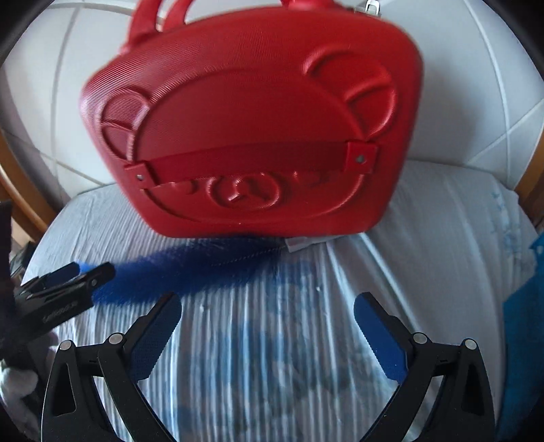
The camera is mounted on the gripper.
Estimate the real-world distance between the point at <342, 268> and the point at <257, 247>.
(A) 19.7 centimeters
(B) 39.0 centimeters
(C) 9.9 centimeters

(C) 9.9 centimeters

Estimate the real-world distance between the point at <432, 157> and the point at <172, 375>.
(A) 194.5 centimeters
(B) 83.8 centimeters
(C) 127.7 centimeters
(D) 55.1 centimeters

(D) 55.1 centimeters

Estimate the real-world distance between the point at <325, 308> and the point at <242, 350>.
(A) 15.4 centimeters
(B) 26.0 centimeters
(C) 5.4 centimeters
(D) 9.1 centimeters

(D) 9.1 centimeters

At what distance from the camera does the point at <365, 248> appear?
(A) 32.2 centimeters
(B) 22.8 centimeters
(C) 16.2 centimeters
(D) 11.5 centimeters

(B) 22.8 centimeters

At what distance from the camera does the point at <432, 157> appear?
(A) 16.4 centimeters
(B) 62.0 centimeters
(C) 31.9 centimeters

(C) 31.9 centimeters

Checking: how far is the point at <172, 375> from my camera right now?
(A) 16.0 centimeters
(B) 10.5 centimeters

(A) 16.0 centimeters

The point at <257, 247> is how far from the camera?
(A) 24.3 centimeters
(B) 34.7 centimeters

(A) 24.3 centimeters

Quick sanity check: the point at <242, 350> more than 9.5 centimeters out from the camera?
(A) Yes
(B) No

(A) Yes

